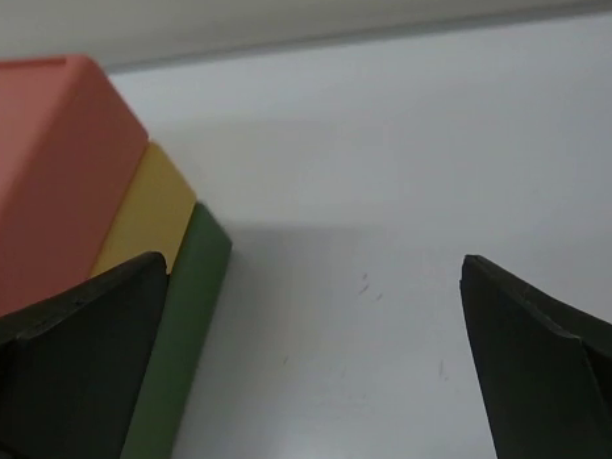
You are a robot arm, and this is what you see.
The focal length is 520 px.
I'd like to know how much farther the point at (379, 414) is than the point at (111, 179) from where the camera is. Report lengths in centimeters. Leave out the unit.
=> 5.7
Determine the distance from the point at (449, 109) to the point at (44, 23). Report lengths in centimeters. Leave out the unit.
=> 50.5
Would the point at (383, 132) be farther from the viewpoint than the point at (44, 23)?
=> no
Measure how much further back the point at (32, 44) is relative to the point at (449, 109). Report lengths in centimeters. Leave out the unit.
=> 18.7
